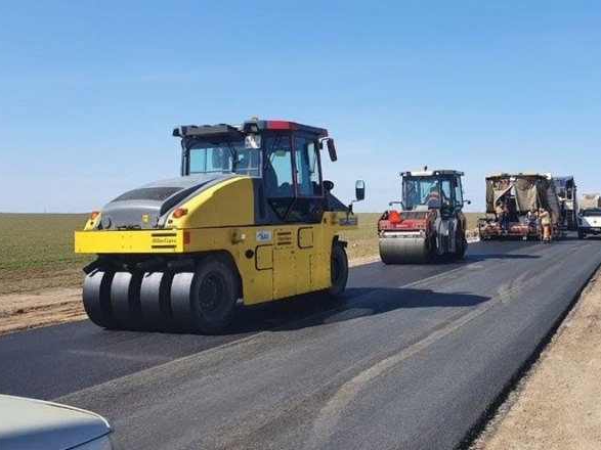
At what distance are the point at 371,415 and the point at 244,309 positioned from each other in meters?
5.59

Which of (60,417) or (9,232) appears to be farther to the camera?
(9,232)

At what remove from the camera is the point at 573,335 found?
27.6 feet

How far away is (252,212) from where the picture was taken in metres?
9.35

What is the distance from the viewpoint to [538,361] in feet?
23.3

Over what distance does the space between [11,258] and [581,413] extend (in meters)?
26.1

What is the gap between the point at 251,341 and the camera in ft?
26.5

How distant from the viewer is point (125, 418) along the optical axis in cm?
518

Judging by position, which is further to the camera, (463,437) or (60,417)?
(463,437)

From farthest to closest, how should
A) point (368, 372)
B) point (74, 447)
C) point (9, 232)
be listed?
1. point (9, 232)
2. point (368, 372)
3. point (74, 447)

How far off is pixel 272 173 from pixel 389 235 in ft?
31.3

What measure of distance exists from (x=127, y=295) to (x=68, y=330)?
101cm

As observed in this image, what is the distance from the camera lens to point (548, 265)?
17679mm

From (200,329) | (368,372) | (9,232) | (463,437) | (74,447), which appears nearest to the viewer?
(74,447)

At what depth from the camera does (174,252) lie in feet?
26.9

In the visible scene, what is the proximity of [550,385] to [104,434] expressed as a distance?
15.8ft

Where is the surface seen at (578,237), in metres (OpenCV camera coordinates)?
(13.46, 0.62, 32.88)

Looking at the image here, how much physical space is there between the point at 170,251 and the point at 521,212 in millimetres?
24467

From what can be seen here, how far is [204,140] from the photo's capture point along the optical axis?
10.4 m

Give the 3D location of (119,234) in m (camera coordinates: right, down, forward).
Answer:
(-2.21, 0.12, 8.59)

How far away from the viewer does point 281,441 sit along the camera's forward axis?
4.69m

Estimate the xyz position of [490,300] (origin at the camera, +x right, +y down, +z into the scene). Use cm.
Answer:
(314, 124, 1128)
